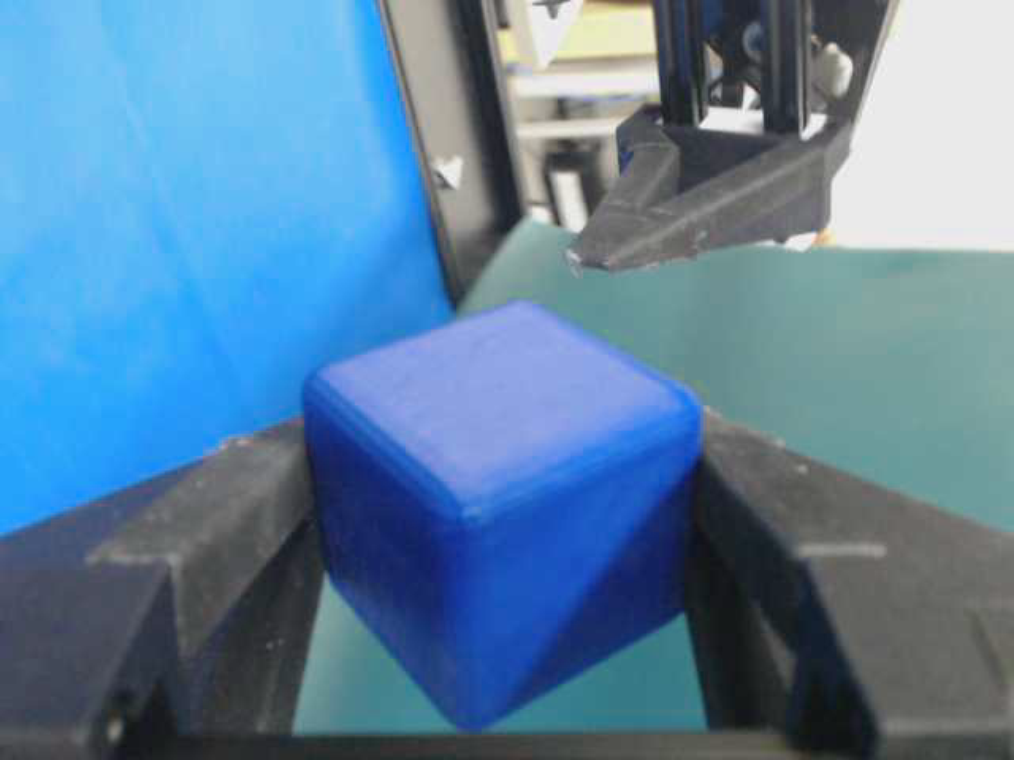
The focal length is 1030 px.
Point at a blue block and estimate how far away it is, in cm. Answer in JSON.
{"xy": [499, 524], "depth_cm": 11.1}
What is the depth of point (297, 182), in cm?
61.5
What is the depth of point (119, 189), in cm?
48.2
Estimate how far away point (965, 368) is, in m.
0.684
